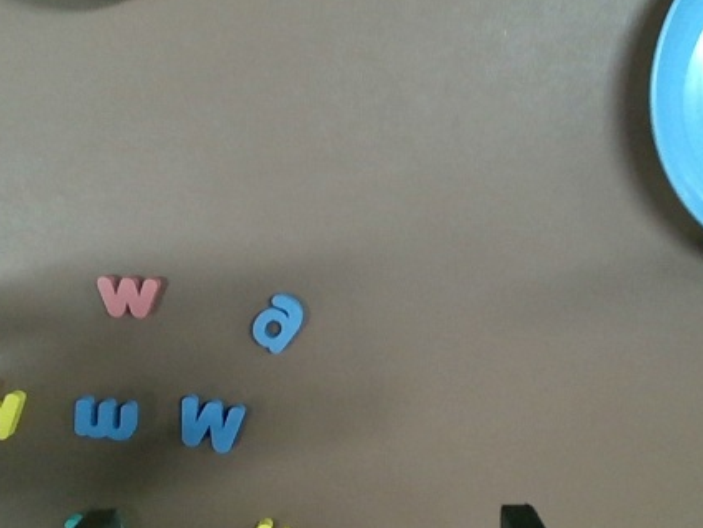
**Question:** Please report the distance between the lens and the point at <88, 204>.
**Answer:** Somewhere near 37.8 centimeters.

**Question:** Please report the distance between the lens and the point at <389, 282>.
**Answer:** Somewhere near 38.2 centimeters.

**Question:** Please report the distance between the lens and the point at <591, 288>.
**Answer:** Somewhere near 38.1 centimeters.

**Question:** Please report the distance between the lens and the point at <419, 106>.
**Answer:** Somewhere near 36.7 centimeters.

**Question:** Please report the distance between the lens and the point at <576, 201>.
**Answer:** Somewhere near 37.3 centimeters.

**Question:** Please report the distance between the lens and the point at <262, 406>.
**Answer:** Somewhere near 39.5 centimeters.

